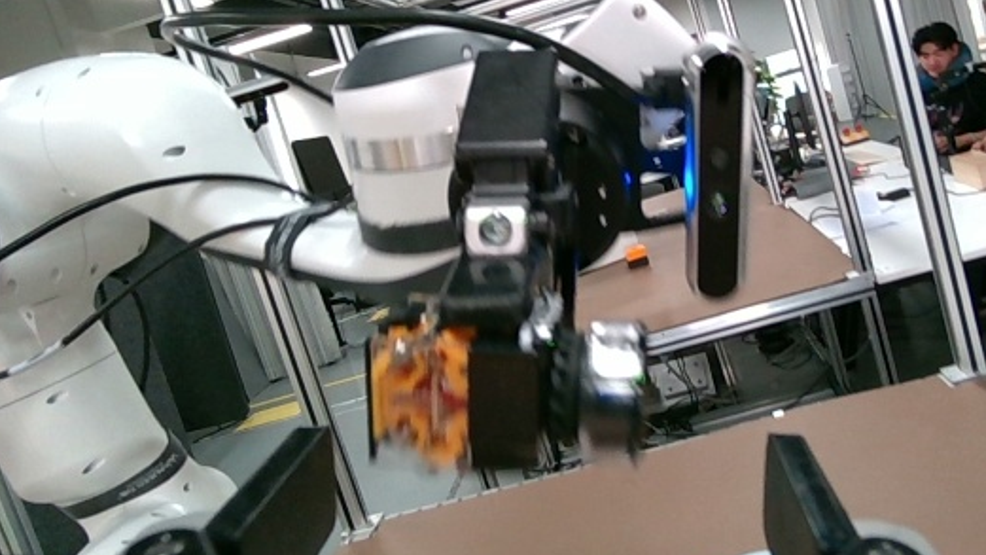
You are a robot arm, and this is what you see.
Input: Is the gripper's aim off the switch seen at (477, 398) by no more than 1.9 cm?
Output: Nope
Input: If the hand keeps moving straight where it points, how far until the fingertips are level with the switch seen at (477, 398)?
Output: Approximately 68 mm
